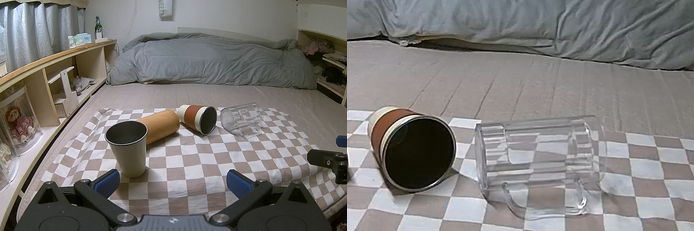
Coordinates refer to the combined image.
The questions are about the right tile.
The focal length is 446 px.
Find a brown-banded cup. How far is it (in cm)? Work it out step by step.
Position in the image: (412, 149)
Opposite edges: (411, 110), (415, 193)
Size in pixels = sqrt((415 - 411)^2 + (193 - 110)^2) = 83 px
True size: about 9.0 cm
Depth = focal length * true size / size in pixels = 446 * 9.0 / 83 = 48.4 cm
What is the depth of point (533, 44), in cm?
109.8
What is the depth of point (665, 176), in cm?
49.8
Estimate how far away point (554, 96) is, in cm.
89.1
